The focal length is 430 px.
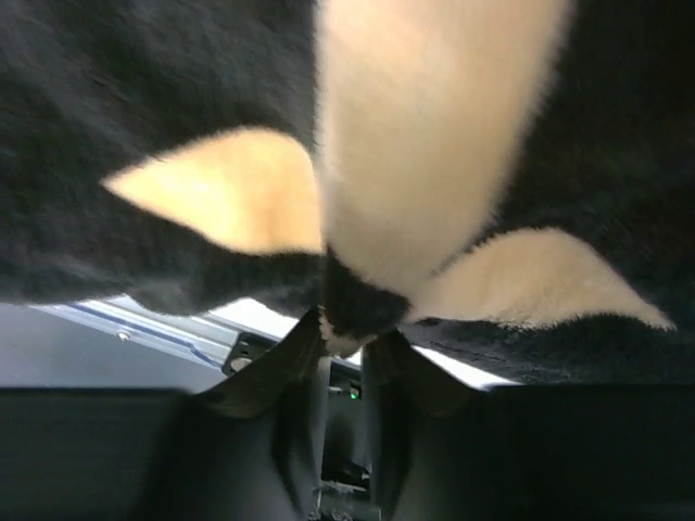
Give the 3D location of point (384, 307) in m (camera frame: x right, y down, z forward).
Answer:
(0.011, 0.014, 0.122)

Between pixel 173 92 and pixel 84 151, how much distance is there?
37 millimetres

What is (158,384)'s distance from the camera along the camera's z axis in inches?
17.08

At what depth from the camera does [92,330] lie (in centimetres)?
36.1

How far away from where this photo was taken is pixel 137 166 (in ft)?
0.408

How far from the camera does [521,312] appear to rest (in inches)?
5.01

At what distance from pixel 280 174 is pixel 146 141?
3.9 centimetres

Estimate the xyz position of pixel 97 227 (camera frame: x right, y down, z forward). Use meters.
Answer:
(-0.079, -0.010, 0.136)

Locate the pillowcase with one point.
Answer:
(434,141)

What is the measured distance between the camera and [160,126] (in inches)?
4.53

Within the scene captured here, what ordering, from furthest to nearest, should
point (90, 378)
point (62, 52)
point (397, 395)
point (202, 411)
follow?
1. point (90, 378)
2. point (62, 52)
3. point (397, 395)
4. point (202, 411)

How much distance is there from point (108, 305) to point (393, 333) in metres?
0.284

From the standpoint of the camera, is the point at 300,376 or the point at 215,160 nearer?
the point at 300,376

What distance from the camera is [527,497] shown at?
0.029m

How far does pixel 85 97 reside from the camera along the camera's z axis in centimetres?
11.3

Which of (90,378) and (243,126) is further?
(90,378)

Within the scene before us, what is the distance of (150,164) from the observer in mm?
123
